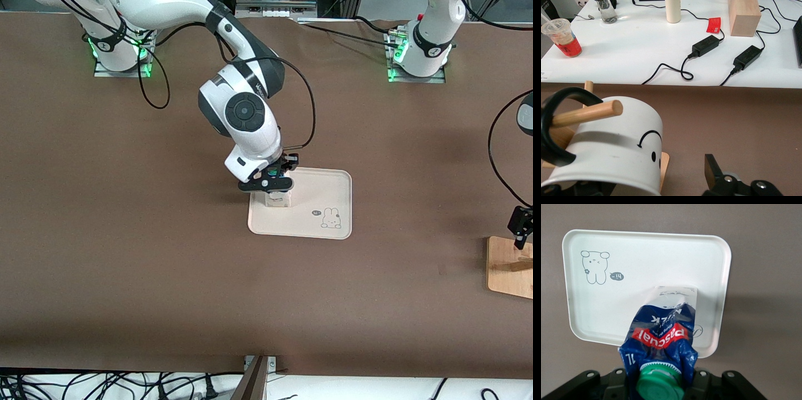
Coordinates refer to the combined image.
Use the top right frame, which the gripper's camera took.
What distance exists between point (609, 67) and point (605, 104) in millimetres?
566

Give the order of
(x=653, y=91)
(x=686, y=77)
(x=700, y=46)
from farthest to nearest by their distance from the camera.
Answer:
(x=700, y=46) > (x=686, y=77) > (x=653, y=91)

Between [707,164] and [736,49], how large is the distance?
599 mm

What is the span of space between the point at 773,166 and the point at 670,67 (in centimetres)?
43.1

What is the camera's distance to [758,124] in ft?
1.437

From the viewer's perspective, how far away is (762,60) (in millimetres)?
592

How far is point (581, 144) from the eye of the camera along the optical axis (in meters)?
0.122

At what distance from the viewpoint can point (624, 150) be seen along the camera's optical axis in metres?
0.121

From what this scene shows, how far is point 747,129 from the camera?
16.97 inches

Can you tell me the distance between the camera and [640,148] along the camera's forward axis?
130 mm

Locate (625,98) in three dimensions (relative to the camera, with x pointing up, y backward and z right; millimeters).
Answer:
(1, -160, -48)

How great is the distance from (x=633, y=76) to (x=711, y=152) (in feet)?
1.196

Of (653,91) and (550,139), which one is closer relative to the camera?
(550,139)

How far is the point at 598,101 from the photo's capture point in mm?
151

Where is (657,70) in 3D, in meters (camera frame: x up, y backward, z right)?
(0.106, -0.582, -0.055)

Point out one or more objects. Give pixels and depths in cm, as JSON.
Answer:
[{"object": "peg", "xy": [588, 113], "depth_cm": 9.8}]

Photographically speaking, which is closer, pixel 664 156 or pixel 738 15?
pixel 664 156

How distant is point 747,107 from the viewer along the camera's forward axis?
47.1cm
